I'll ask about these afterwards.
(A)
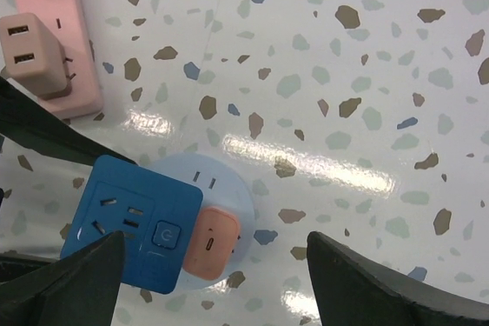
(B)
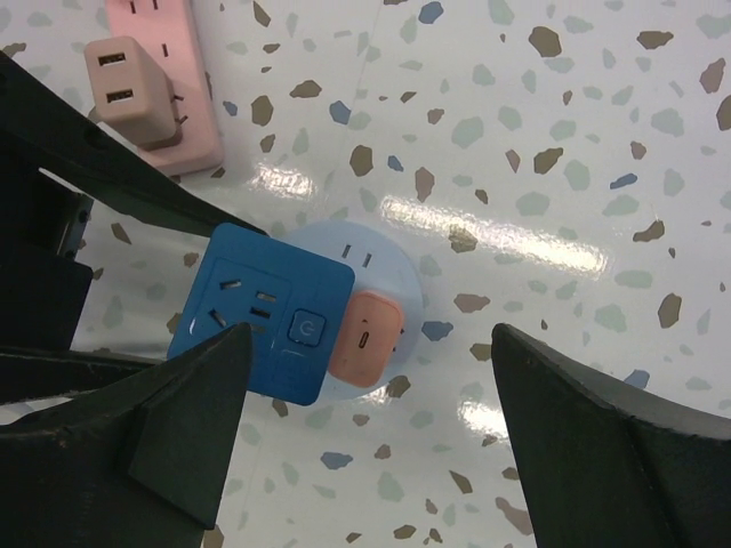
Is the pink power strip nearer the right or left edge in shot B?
left
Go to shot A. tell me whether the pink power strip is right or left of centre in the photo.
left
